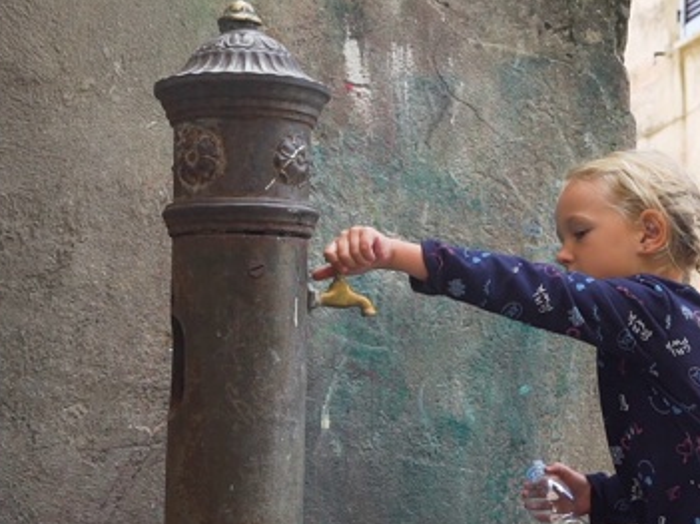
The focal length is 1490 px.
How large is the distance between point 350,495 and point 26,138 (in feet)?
3.21

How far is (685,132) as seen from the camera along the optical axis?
10940mm

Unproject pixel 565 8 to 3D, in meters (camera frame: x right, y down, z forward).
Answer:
(0.51, -0.60, 3.48)

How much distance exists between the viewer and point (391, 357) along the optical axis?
10.4ft

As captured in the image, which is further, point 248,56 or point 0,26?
point 0,26

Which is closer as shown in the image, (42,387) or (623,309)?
(623,309)

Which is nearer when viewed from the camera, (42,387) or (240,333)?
(240,333)

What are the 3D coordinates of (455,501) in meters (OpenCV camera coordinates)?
(0.23, 0.52, 3.23)

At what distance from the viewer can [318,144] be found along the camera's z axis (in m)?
3.12

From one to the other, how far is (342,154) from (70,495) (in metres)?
0.90

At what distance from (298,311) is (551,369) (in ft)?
4.19

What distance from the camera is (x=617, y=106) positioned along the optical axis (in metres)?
3.51

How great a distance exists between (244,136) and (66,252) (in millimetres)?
798

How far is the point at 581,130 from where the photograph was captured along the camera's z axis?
346cm

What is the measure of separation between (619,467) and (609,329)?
32cm

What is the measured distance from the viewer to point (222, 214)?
2.14m

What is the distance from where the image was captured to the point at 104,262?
114 inches

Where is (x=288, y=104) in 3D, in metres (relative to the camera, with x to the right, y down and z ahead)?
(-0.09, -0.23, 2.19)

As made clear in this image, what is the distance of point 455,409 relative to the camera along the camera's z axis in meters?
3.24

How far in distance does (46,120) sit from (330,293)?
2.90 feet

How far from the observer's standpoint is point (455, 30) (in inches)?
131
